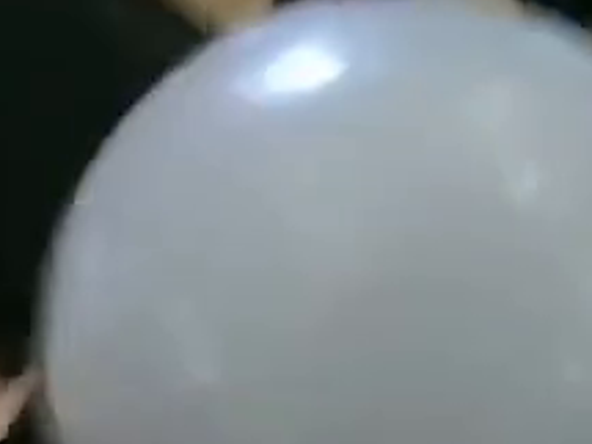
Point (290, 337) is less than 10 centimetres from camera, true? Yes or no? yes
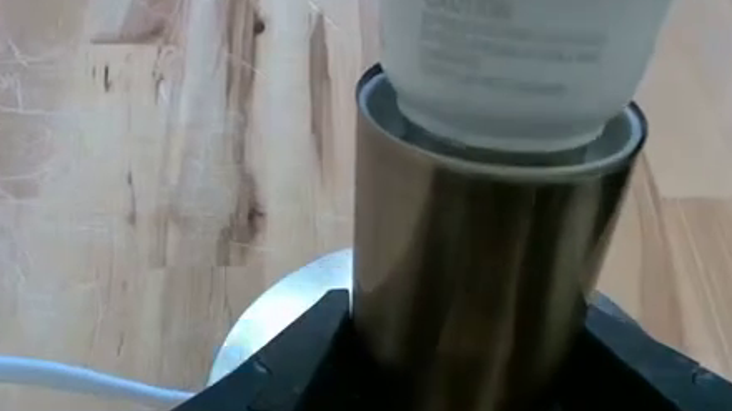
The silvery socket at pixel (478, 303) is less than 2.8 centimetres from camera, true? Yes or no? no
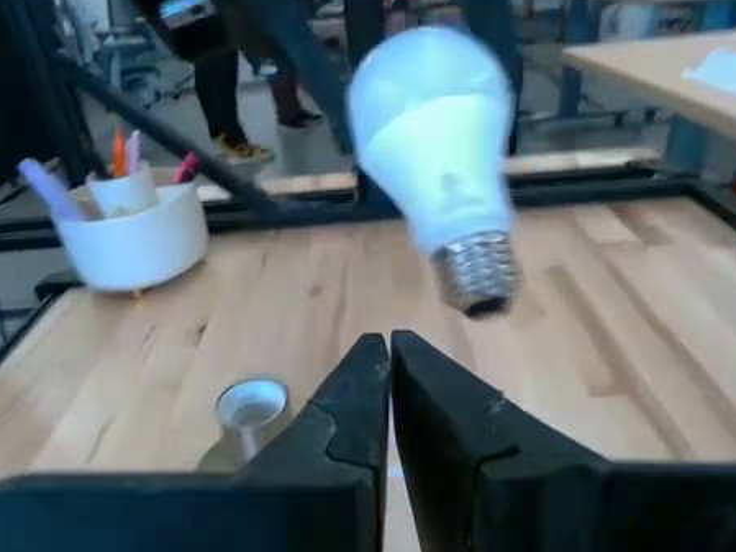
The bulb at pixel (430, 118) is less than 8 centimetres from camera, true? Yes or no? no
